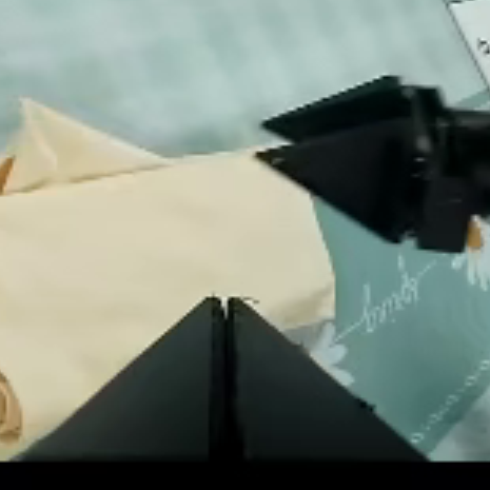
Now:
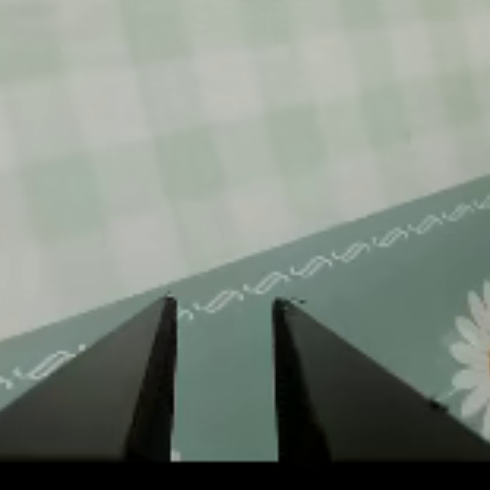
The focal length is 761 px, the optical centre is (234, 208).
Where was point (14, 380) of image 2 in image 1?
out of view
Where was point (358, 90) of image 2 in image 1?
[101, 157]
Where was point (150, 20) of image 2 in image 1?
out of view
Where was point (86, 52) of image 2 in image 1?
out of view
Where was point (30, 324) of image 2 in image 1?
out of view
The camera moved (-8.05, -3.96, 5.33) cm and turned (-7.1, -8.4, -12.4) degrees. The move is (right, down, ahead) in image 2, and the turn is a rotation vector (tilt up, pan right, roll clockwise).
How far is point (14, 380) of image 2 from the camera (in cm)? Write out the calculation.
In image 1: out of view, so can't triangulate
Estimated depth: about 36.2 cm
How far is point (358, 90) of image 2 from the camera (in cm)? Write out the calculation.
In image 1: (101, 157)
Lens distortion: small
Without the rotation = (101, 157) rotated by (7.1, 8.4, 12.4) degrees = (236, 47)
Disparity in x = 236 - 358 = -122 px
Pixels from centre = 236 - 234 = 2 px
Depth = (focal length * move right - pixels from centre * move ahead) / disparity = (761 * (-8.05) - 2 * 5.33) / (-122) = (-6126.05 - 10.66) / (-122) = -6136.71 / (-122) = 50.3 cm
